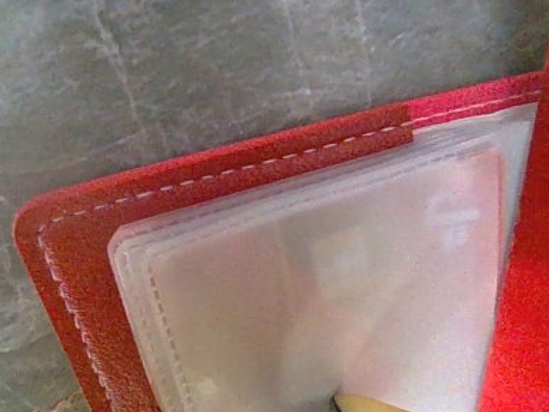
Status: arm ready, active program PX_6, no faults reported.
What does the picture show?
An open red card holder with white stitching and clear plastic sleeves lies on a grey, marbled surface.
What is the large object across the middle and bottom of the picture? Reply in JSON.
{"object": "open red card holder with clear plastic sleeves"}
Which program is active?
PX_6
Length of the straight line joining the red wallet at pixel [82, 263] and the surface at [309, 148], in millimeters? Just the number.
36
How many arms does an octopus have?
An octopus has eight arms.
